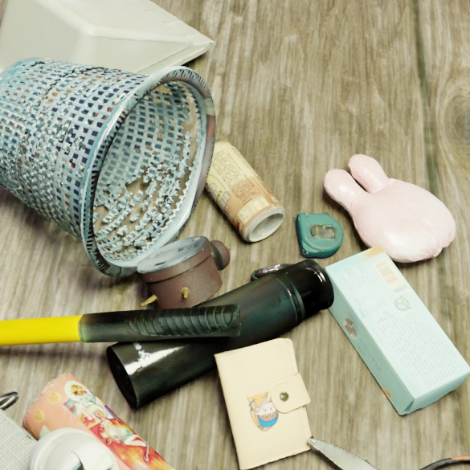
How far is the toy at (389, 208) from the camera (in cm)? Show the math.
Opposite edges: (325, 175), (446, 247)
True span across the line of sight ≈ 16.7 cm
Span in the image = sqrt((446 - 325)^2 + (247 - 175)^2) = 141 px
Focal length ≈ 740 px
Depth = focal length * true span / span in the image = 740 * 16.7 / 141 = 87.6 cm
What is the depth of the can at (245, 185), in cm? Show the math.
Opposite edges: (214, 146), (278, 228)
True span across the line of sight ≈ 12.2 cm
Span in the image = sqrt((278 - 214)^2 + (228 - 146)^2) = 104 px
Depth = focal length * true span / span in the image = 740 * 12.2 / 104 = 86.8 cm
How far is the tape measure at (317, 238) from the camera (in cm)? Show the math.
Opposite edges: (296, 235), (343, 235)
True span across the line of sight ≈ 5.5 cm
Span in the image = 343 - 296 = 47 px
Depth = focal length * true span / span in the image = 740 * 5.5 / 47 = 86.6 cm
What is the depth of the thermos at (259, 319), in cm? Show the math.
Opposite edges: (115, 382), (328, 275)
True span across the line of sight ≈ 24.9 cm
Span in the image = sqrt((328 - 115)^2 + (382 - 275)^2) = 238 px
Depth = focal length * true span / span in the image = 740 * 24.9 / 238 = 77.4 cm
